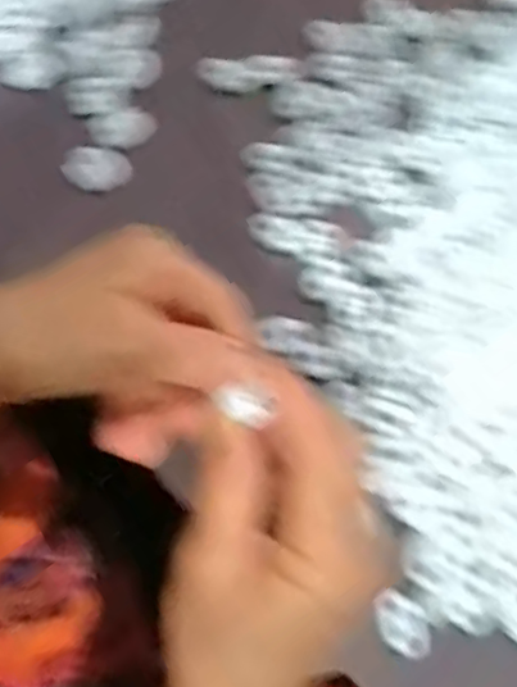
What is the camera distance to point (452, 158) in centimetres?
36.0

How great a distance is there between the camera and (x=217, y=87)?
1.186 ft

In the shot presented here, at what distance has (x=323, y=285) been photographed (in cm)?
35.9

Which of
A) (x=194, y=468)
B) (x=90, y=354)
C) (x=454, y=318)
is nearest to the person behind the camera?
(x=90, y=354)

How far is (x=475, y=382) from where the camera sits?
13.71 inches

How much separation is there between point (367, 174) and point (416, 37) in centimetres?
8.2

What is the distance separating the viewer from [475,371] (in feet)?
1.141

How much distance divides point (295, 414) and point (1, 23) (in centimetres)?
25.2

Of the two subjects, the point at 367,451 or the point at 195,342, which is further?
the point at 367,451

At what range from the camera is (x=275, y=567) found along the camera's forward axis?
261 millimetres

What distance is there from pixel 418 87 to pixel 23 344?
9.57 inches

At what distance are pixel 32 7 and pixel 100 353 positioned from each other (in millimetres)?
217

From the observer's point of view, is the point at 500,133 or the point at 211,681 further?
the point at 500,133

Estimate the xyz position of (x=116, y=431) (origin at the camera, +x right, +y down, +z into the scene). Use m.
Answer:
(-0.054, 0.032, 0.287)

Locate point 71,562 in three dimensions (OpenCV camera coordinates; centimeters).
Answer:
(-8.5, 9.5, 35.2)

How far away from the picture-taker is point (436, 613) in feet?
1.142

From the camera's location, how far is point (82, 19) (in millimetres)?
355

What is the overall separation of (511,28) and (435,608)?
28.3 centimetres

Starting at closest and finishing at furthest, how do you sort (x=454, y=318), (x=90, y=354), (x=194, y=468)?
(x=90, y=354) → (x=194, y=468) → (x=454, y=318)

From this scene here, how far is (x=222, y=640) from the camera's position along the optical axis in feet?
0.861

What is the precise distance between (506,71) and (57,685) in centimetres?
35.0

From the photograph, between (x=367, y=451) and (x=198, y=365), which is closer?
(x=198, y=365)

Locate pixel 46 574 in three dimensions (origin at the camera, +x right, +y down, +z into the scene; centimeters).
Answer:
(-9.3, 9.8, 34.4)
